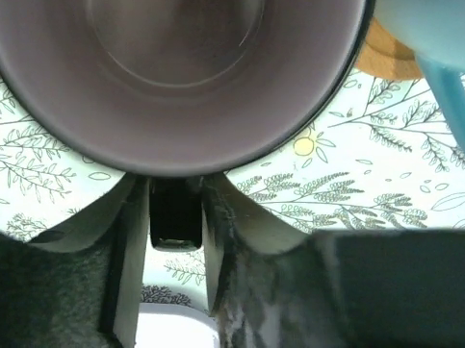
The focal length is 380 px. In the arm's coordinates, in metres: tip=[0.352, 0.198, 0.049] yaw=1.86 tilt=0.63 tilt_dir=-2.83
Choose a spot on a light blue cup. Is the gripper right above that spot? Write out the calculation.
Light blue cup: pixel (428, 1)
Spot straight below the gripper: (174, 168)
Offset right in the picture ≈ 0.077 m
Offset up in the picture ≈ 0.062 m
Picture right, in the arm's axes = (cos(yaw), sin(yaw)) = (cos(1.86), sin(1.86)) = (-0.285, 0.958)
Picture up, in the arm's axes = (-sin(yaw), cos(yaw)) = (-0.958, -0.285)
Move = offset right · picture right + offset up · picture up = 0.077 · (-0.285, 0.958) + 0.062 · (-0.958, -0.285) = (-0.081, 0.056) m
Target = tip + move = (0.352, 0.198) + (-0.081, 0.056) = (0.271, 0.254) m
Length of the move = √((-0.081)² + 0.056²) = 0.098 m
Lined up (within 0.02 m)? 0.098 ≥ 0.02, so no
